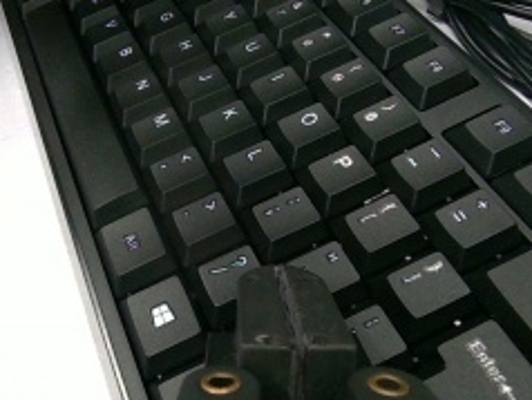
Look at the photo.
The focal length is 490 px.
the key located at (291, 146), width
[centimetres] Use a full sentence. To fit around the key located at (291, 146), the fingers should spread 1.7 centimetres.
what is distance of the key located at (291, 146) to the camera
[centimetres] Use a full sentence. Relative to the camera, the key located at (291, 146) sits at a depth of 13.5 centimetres.
